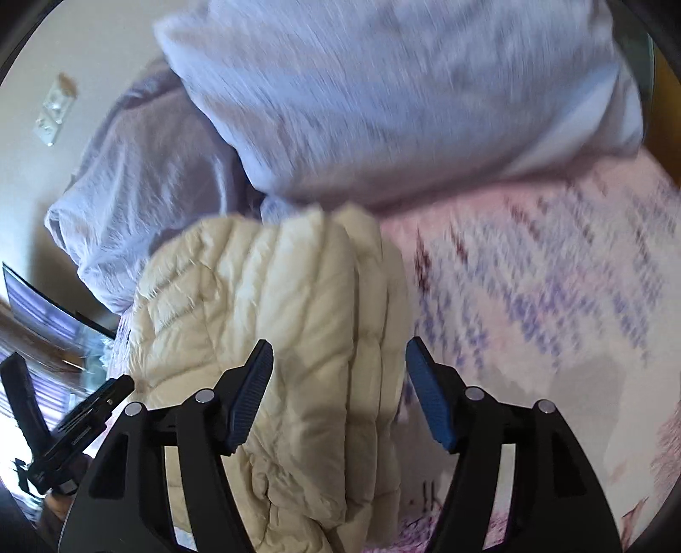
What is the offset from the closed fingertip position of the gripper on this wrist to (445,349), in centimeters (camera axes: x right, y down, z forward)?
(9.2, 2.8, 8.4)

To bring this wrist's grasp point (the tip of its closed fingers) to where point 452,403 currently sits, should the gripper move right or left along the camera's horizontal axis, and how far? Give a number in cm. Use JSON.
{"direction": "right", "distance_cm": 3.4}

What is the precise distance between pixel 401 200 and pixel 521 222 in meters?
0.14

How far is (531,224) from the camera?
0.23m

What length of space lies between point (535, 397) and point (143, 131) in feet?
1.63

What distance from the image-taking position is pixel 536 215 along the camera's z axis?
23.2 cm

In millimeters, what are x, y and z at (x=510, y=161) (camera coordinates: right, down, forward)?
(179, -122, 212)

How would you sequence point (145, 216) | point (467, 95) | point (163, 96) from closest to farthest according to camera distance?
point (467, 95) → point (163, 96) → point (145, 216)

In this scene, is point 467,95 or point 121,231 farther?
point 121,231

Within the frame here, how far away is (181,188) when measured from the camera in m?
0.27

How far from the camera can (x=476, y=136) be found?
0.637 feet

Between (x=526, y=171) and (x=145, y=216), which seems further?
(x=145, y=216)

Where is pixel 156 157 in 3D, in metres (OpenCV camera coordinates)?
(-0.226, -0.148, 0.237)

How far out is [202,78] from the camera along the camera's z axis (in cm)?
17.8

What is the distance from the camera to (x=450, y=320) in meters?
0.22

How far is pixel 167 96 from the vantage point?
21.0 centimetres

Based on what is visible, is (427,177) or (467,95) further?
(427,177)

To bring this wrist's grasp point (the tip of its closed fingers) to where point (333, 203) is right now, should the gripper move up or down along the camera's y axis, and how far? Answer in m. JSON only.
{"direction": "up", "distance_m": 0.113}

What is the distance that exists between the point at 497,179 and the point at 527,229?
0.06 m

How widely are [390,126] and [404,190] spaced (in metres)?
0.07

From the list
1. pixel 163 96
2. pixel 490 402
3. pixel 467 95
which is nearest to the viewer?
pixel 490 402

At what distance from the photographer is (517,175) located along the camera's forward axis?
0.23 metres

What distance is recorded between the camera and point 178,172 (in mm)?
258

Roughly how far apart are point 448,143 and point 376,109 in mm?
74

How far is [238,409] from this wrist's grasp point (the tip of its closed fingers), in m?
0.07

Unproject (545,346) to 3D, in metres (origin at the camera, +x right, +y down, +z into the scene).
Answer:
(0.181, 0.061, 0.172)

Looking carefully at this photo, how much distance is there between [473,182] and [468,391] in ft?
0.78
